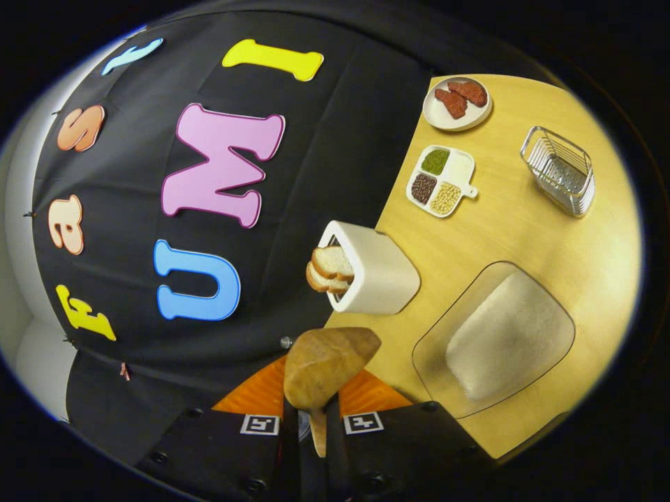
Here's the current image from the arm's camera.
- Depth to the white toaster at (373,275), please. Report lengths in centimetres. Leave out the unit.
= 37.9
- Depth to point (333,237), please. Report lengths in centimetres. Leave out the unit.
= 51.1
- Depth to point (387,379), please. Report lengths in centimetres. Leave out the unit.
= 46.7
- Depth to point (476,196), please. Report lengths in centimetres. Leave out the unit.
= 35.9
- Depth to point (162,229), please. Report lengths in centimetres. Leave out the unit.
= 51.6
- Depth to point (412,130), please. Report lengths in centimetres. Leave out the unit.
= 63.8
